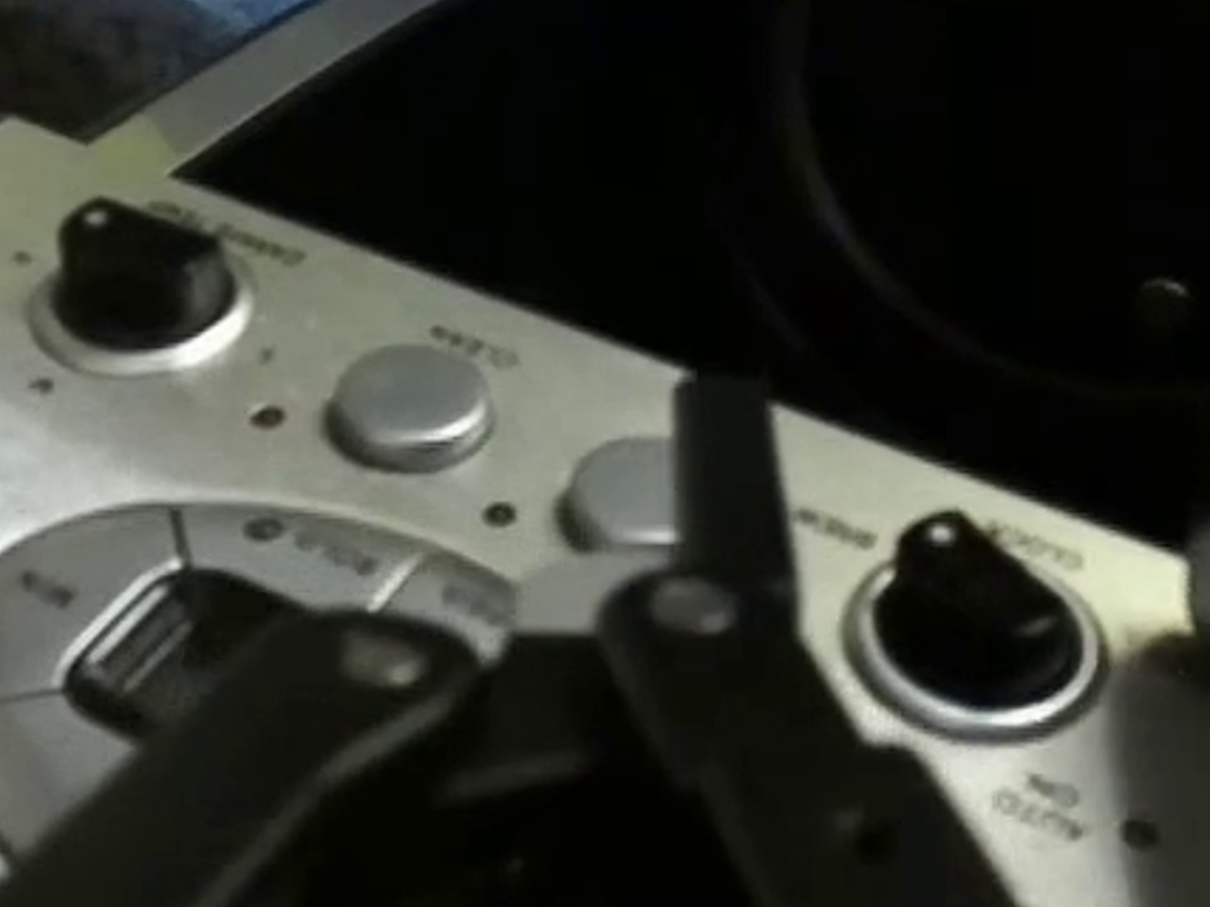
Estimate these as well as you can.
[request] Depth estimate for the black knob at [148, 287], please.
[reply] 196 mm
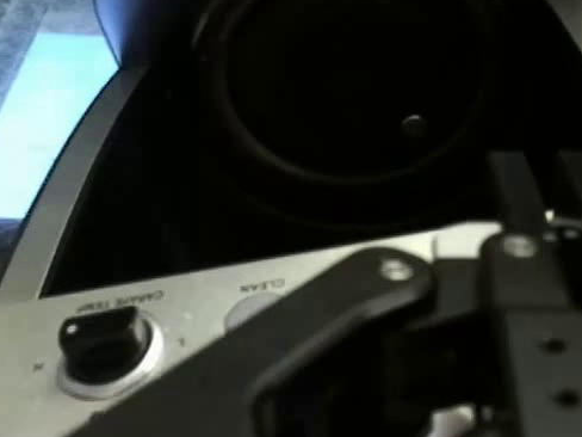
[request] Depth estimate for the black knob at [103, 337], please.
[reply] 183 mm
